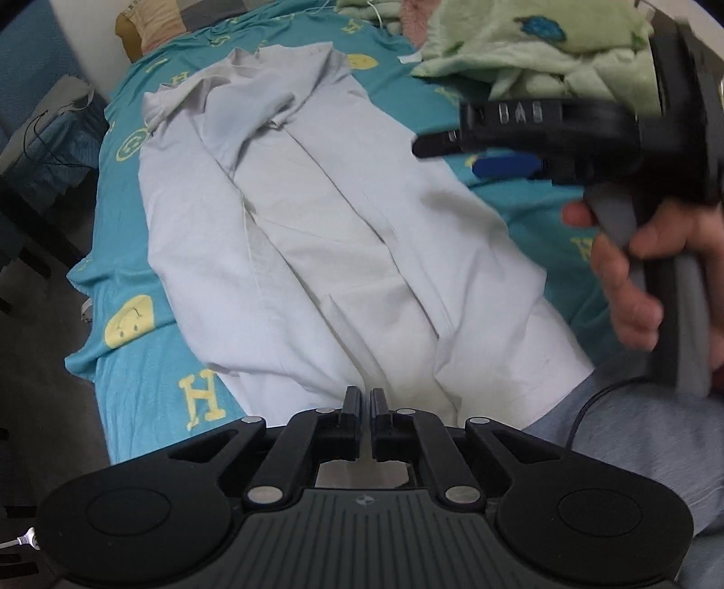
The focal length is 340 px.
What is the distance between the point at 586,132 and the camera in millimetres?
111

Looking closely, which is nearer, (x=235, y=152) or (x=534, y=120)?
(x=534, y=120)

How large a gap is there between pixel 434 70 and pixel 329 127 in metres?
0.224

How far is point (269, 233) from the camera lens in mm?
266

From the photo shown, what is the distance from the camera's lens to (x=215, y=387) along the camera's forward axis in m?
0.242

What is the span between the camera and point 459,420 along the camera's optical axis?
223 mm

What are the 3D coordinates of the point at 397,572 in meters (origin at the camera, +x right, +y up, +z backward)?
(0.005, -0.039, -0.041)

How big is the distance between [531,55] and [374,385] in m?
0.416

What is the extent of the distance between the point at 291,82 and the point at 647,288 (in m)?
0.437

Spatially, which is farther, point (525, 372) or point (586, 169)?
point (525, 372)

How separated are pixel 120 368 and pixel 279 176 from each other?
0.252 m

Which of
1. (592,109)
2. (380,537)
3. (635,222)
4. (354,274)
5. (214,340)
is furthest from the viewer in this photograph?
(354,274)

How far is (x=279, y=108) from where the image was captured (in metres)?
0.345

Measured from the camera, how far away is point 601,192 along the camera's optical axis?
148 mm

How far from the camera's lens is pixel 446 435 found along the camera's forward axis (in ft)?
0.285

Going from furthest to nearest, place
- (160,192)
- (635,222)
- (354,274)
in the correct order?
1. (160,192)
2. (354,274)
3. (635,222)

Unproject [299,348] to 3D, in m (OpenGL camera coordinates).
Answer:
(-0.045, -0.022, -0.225)

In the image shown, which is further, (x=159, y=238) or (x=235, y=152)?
(x=235, y=152)

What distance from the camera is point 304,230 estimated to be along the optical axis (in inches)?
11.03

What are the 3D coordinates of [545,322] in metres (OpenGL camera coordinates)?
(0.140, -0.005, -0.237)

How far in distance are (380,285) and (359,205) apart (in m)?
0.082

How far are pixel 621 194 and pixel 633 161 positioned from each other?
0.029m

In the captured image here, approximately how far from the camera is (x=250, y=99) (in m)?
0.345
